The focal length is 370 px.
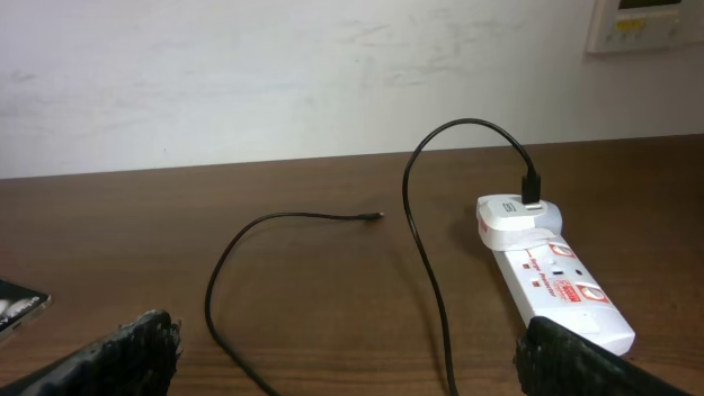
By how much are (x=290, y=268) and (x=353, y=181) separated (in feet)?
0.649

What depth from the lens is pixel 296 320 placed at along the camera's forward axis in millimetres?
321

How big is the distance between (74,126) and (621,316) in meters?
0.787

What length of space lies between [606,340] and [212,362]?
29.2 cm

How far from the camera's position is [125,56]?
22.07 inches

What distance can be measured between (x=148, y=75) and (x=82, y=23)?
0.360ft

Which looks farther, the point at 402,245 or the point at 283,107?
the point at 283,107

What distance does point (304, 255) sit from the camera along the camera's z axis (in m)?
0.399

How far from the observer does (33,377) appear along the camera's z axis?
0.060m

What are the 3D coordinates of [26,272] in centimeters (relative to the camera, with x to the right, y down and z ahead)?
(-37.4, 8.6, 41.6)

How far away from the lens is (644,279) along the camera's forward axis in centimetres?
32.6

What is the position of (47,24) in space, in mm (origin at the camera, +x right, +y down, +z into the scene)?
(-455, -260, 541)

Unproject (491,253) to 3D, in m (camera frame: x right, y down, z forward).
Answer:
(0.144, 0.057, 0.376)

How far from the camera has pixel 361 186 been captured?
20.83 inches

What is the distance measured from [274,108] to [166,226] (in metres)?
0.246

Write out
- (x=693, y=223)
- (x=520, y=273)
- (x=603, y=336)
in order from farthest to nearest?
1. (x=693, y=223)
2. (x=520, y=273)
3. (x=603, y=336)

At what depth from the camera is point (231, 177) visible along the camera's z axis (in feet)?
1.953

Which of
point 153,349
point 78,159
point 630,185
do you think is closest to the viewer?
point 153,349

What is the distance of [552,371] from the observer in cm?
8.1

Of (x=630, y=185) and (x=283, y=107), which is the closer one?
(x=630, y=185)

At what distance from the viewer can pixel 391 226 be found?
434 mm

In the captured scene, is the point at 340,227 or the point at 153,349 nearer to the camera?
the point at 153,349

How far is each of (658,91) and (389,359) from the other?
58.9 cm
